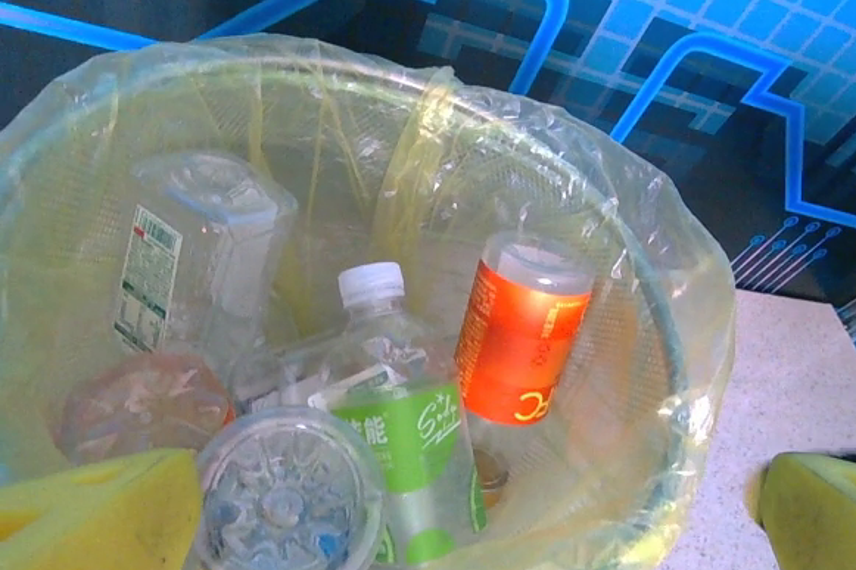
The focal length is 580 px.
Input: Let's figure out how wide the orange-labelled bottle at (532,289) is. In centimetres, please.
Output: 5.5 cm
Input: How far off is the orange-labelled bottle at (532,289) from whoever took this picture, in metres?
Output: 0.266 m
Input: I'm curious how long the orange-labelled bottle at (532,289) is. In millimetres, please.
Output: 98 mm
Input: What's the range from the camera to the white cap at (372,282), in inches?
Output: 11.2 in
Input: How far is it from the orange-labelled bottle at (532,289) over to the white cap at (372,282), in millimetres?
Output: 80 mm
